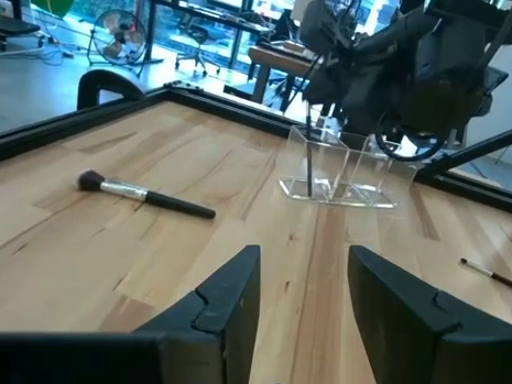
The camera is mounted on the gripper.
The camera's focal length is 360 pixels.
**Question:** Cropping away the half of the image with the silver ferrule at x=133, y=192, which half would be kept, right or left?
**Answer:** right

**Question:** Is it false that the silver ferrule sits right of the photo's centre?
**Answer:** yes

